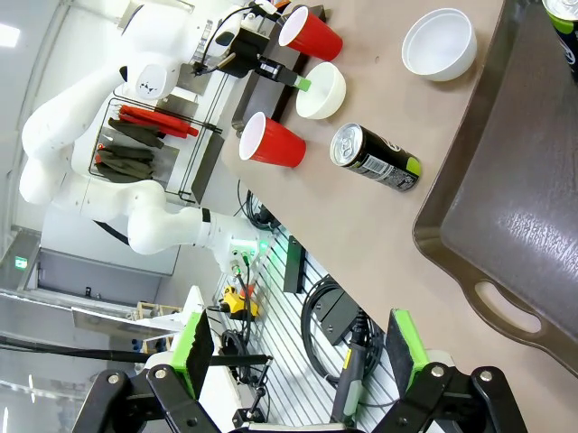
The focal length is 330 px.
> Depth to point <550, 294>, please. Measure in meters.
about 0.233 m
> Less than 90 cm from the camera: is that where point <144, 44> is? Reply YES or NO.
YES
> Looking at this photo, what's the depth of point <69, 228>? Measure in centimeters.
about 326.6 cm
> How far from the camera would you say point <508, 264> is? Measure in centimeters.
about 27.7 cm
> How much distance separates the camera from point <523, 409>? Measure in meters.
about 0.221 m
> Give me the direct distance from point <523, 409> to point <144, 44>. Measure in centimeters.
about 68.2 cm
